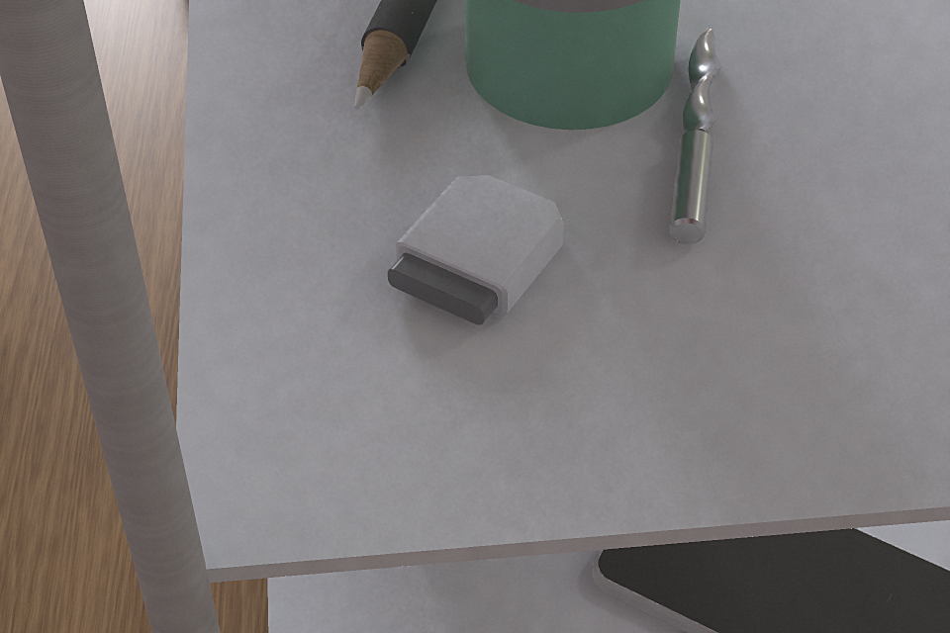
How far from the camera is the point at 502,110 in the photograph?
0.46 meters

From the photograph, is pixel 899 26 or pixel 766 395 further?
pixel 899 26

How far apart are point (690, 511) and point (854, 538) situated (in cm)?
29.9

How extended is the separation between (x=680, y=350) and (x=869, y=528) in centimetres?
29.1

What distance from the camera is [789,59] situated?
1.566 feet

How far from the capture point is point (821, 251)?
0.42 meters

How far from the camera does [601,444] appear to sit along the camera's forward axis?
0.38 m

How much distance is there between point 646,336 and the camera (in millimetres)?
404

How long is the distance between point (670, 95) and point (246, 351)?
0.483 feet

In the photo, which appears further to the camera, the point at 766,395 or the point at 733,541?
the point at 733,541

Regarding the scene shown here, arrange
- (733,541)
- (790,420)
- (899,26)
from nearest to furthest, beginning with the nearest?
1. (790,420)
2. (899,26)
3. (733,541)

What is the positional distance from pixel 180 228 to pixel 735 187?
0.40 metres

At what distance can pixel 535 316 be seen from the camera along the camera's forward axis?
1.342 feet

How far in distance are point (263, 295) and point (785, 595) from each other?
297 millimetres

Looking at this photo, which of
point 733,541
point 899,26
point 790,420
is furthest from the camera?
point 733,541

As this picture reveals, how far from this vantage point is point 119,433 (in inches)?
12.24

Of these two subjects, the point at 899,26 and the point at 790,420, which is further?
the point at 899,26

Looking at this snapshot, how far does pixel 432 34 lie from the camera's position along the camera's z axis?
1.595 ft

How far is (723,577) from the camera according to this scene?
24.97 inches

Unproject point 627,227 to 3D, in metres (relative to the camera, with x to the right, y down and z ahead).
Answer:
(0.040, -0.023, 0.430)

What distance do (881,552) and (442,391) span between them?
1.013 feet

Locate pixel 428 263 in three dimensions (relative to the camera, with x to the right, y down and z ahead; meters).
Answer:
(-0.011, -0.013, 0.409)

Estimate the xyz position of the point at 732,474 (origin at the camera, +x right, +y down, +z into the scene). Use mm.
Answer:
(59, 36, 375)
